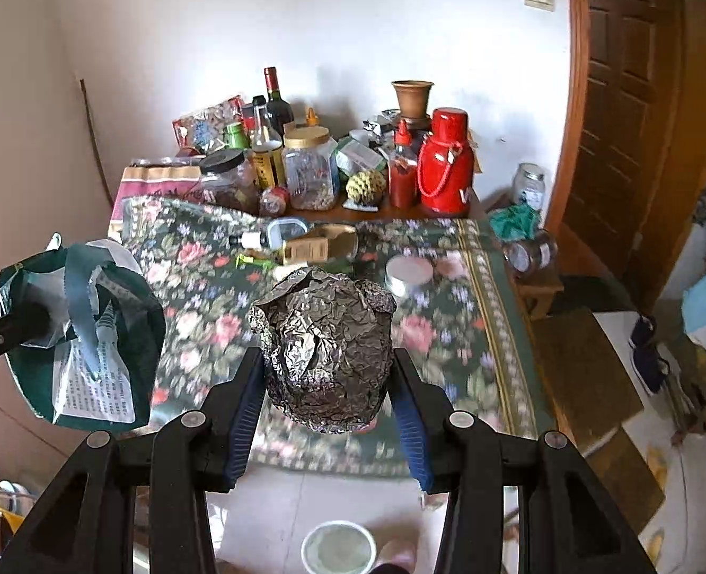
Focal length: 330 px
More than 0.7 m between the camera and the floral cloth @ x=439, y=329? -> no
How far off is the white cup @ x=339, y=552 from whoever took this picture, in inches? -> Along the camera's viewing axis, the white cup @ x=339, y=552 is 27.6 in out.
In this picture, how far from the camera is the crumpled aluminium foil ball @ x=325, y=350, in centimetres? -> Measured from the camera, the crumpled aluminium foil ball @ x=325, y=350 is 8.7 cm away.
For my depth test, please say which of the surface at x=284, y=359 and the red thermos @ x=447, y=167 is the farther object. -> For the surface at x=284, y=359 versus the red thermos @ x=447, y=167, the deeper object is the red thermos @ x=447, y=167.
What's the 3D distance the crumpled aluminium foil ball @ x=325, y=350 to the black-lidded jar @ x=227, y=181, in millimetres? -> The crumpled aluminium foil ball @ x=325, y=350 and the black-lidded jar @ x=227, y=181 are 571 mm apart.
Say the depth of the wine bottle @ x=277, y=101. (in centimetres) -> From the viewpoint of this photo, the wine bottle @ x=277, y=101 is 62.3 cm away.
